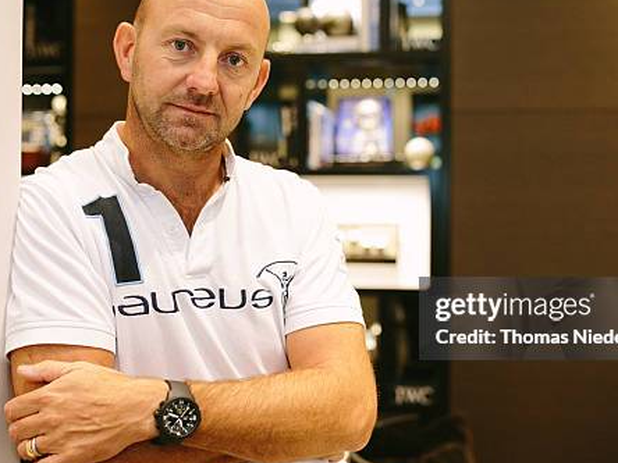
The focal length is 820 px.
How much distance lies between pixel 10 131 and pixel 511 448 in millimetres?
2486

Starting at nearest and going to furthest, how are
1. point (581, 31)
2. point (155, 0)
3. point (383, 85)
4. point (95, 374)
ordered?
point (95, 374) → point (155, 0) → point (581, 31) → point (383, 85)

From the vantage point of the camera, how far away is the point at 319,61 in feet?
11.0

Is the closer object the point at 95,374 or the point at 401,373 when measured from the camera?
the point at 95,374

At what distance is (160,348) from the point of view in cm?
128

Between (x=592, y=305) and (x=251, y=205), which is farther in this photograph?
(x=592, y=305)

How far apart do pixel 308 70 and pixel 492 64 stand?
0.76m

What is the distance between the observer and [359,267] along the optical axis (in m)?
3.45

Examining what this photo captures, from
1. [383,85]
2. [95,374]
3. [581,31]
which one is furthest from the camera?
[383,85]

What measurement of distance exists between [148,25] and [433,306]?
7.59ft

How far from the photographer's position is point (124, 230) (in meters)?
1.28

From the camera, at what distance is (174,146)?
4.31 feet

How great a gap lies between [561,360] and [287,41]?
1769 mm

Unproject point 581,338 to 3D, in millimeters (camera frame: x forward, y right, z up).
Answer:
(3225, 1078, -425)

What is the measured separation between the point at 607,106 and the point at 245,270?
2.22 metres

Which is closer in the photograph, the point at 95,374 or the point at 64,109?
the point at 95,374

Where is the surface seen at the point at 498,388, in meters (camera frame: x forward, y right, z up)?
(3.16, 0.73, -0.61)

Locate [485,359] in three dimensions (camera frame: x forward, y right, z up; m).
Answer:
(3.16, 0.68, -0.50)

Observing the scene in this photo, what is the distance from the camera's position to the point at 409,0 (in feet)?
11.8

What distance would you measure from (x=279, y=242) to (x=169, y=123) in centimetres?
26

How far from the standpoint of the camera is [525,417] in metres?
3.15

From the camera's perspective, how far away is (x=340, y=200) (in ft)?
11.3

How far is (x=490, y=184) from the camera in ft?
10.4
